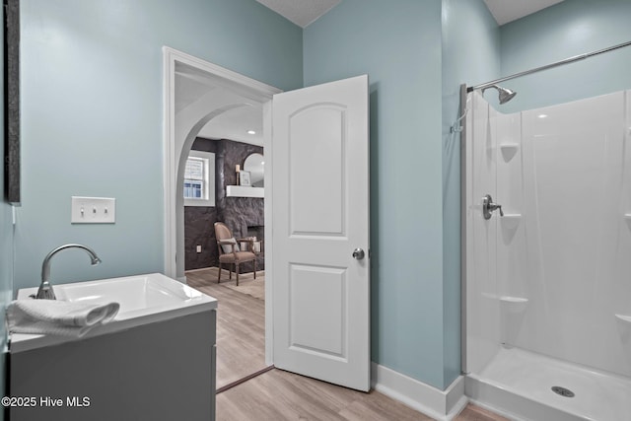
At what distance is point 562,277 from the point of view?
221 cm

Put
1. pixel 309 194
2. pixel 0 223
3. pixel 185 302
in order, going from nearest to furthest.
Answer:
1. pixel 0 223
2. pixel 185 302
3. pixel 309 194

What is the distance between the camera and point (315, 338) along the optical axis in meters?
2.08

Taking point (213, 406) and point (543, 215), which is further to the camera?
point (543, 215)

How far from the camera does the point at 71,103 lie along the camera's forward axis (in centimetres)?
141

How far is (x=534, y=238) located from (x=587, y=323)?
2.09 feet

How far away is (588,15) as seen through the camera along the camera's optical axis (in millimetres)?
2100

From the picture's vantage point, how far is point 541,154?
2.28 m

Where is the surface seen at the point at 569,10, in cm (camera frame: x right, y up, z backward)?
(176, 139, -216)

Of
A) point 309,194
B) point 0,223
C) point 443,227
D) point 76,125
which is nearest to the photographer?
point 0,223

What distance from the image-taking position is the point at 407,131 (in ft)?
6.08

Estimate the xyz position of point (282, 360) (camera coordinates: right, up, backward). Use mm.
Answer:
(-234, -1062, -2205)

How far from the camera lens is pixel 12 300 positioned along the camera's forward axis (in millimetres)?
1067

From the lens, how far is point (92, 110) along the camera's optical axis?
4.81 feet

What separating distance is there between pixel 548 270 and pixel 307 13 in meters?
2.60

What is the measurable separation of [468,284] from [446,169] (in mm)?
751

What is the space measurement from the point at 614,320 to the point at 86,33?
3411 mm

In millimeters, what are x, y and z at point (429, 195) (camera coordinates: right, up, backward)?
(646, 84, -1765)

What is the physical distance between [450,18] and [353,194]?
3.76ft

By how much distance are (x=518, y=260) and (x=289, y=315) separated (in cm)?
179

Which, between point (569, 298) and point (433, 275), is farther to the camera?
point (569, 298)

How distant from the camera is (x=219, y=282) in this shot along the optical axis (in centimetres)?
507
